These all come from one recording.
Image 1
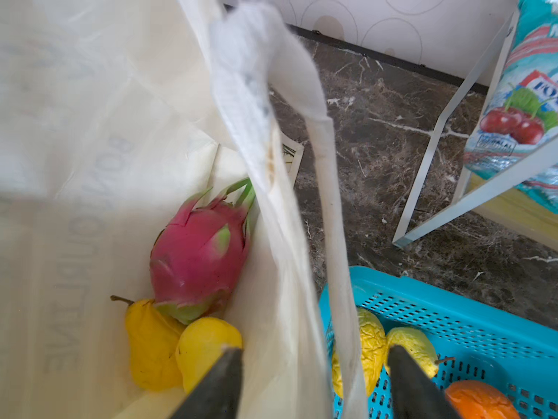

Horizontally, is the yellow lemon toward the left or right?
Right

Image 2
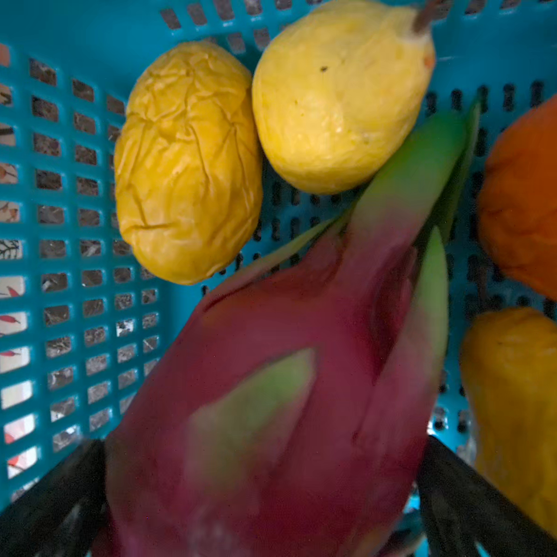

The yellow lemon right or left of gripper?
Left

